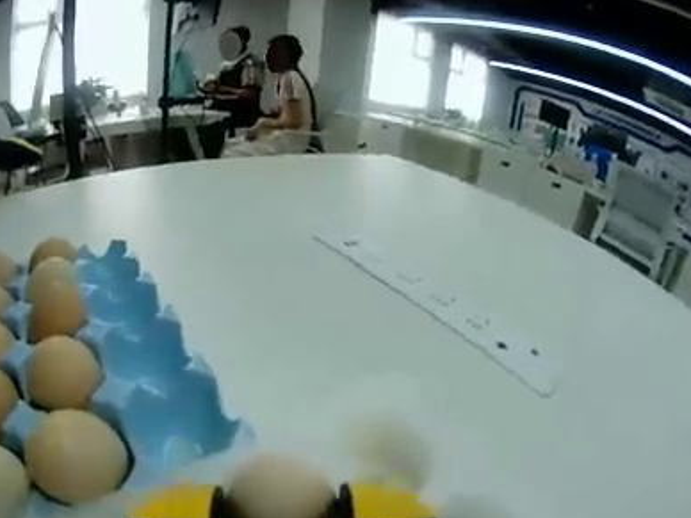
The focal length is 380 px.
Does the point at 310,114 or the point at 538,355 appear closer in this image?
the point at 538,355

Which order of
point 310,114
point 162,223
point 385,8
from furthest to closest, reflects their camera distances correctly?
point 385,8 > point 310,114 > point 162,223

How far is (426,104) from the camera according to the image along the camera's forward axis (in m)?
5.970

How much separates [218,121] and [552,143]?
15.297 feet

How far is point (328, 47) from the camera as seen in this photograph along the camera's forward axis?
12.114ft

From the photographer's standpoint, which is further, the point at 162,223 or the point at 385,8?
the point at 385,8

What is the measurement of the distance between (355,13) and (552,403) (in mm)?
4576

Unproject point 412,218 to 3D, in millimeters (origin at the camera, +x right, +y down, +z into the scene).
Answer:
(98, -61, 539)

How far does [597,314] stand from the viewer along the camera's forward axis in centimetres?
37.6

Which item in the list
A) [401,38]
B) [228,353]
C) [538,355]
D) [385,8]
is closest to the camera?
[228,353]

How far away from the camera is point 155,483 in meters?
0.103

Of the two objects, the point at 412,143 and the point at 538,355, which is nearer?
the point at 538,355

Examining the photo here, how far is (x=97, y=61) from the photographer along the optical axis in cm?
292.1

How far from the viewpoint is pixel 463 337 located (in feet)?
0.932

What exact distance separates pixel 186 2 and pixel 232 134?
3.098 ft

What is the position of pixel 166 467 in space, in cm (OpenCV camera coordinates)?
(-6.4, 7.6, 11.0)

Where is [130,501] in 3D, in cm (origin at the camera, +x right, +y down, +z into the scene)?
(-7.2, 8.3, 9.3)

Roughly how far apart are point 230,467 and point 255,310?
0.520ft

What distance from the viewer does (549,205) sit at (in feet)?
6.913

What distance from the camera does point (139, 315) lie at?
0.668 ft

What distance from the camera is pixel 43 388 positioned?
112mm

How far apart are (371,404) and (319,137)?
226.7cm

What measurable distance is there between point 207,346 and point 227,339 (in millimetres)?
15
